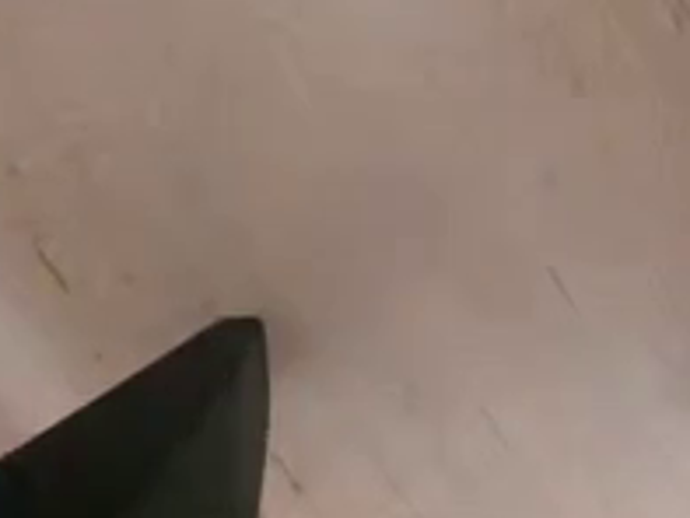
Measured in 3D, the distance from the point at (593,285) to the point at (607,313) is 3mm.
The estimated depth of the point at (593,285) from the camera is 103mm.
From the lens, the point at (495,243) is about 102mm away.
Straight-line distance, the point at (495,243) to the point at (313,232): 17mm.
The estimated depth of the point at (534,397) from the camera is 107mm.
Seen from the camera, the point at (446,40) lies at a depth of 96mm.
